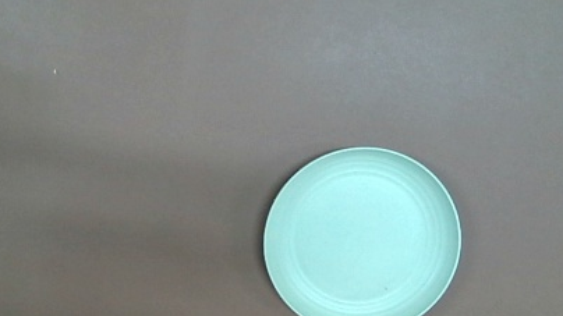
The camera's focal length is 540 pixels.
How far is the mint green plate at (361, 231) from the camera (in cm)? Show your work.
Real size ≈ 22.2 cm
Edge pixels: (264, 241), (460, 241)
Size in the image = 460 − 264 = 196 px
Depth = focal length × real size / size in the image = 540 × 22.2 / 196 = 61.2 cm
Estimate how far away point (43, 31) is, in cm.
61.1
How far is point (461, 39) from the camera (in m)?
0.577
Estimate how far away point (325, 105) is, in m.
0.604
